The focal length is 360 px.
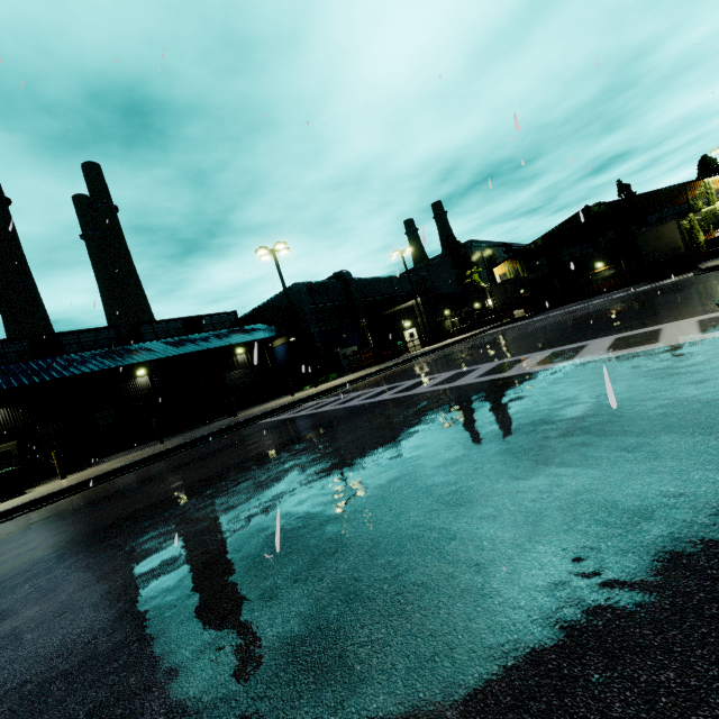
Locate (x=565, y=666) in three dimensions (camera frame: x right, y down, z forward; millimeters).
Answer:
(791, 1179, 1380)

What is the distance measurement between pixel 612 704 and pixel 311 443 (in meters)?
6.36

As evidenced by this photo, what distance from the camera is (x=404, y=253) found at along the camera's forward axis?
3609cm

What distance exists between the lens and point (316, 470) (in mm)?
5203

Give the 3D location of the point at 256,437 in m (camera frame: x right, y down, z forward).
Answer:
(-3.08, 2.34, 10.77)

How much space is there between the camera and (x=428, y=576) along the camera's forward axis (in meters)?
2.14

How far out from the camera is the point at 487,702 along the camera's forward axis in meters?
1.34

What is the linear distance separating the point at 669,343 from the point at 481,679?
6.94 m

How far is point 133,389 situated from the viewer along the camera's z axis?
99.1 ft

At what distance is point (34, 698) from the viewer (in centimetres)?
217

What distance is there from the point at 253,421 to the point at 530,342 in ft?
38.4

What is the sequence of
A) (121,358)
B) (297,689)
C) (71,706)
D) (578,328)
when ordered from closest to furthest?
(297,689)
(71,706)
(578,328)
(121,358)

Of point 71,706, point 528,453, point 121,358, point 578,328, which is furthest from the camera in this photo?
point 121,358

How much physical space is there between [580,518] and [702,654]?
3.21ft

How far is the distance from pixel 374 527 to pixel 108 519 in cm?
570

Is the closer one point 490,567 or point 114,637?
point 490,567

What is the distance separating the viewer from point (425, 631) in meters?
1.75

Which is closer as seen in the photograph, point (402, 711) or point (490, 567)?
point (402, 711)

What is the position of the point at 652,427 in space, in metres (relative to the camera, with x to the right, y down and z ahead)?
(2.59, 0.60, 3.18)

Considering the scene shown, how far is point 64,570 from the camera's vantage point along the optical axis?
431 centimetres

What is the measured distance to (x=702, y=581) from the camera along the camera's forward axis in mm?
1555

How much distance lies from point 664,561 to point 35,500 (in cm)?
1427

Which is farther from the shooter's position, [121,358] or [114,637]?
[121,358]
